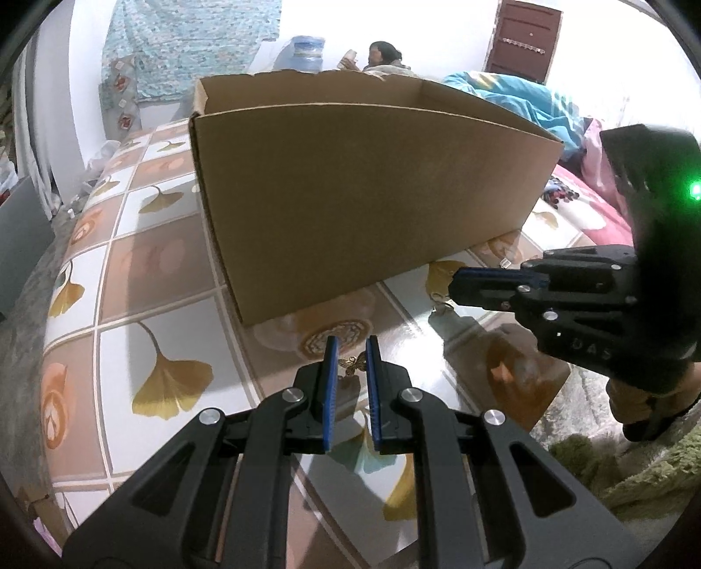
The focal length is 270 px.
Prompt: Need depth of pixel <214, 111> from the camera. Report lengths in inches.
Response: Around 8.2 in.

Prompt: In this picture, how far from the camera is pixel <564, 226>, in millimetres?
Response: Around 260 mm.

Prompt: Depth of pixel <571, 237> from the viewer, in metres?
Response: Around 0.250 m.

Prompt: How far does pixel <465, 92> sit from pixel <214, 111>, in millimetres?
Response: Around 290 mm.

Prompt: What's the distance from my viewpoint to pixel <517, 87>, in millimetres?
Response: Around 588 mm.

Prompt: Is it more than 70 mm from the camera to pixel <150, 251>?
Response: Yep.

